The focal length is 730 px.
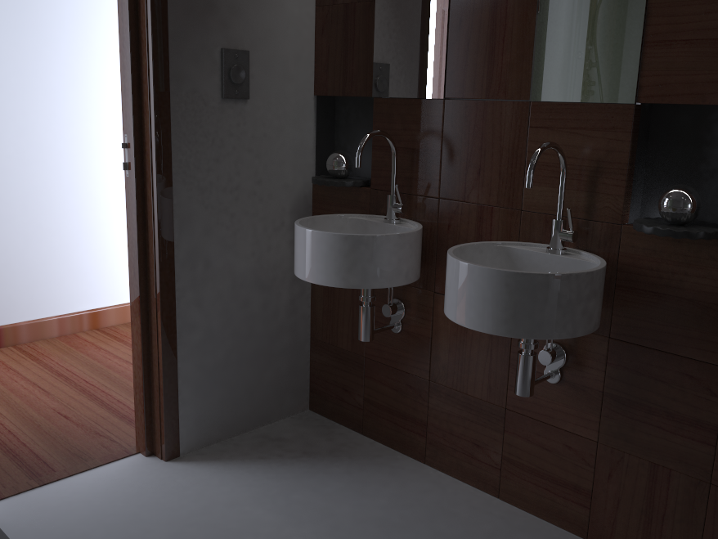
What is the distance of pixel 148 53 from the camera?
7.44 ft

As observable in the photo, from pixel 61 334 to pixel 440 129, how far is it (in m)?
2.50

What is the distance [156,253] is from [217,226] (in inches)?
9.4

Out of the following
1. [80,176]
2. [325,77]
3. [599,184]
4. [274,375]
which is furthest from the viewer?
[80,176]

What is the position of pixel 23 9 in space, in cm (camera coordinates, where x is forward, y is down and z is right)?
(345, -122, -158)

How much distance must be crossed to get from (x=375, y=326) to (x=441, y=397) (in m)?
0.37

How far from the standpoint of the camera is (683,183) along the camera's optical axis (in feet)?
6.29

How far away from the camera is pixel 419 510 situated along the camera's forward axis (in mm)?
2289

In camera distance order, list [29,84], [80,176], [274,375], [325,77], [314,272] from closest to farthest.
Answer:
1. [314,272]
2. [325,77]
3. [274,375]
4. [29,84]
5. [80,176]

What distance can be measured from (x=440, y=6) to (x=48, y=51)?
2207 millimetres

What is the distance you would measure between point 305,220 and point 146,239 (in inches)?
20.9

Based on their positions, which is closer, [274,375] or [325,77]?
[325,77]

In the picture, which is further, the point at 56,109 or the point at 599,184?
the point at 56,109

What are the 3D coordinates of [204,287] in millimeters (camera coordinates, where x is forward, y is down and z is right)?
(2543, 63, -540)

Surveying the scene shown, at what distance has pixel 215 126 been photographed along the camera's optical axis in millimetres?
2460

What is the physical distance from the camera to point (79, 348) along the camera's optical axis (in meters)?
3.67

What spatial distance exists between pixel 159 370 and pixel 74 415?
2.13 feet

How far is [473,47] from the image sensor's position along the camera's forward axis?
7.20 feet

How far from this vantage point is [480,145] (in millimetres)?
2228

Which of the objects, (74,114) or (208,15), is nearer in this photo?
(208,15)

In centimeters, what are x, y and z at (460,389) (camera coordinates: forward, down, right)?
(242, 40, 34)

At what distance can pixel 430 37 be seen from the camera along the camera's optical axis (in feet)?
7.55

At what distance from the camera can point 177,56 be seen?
232 cm
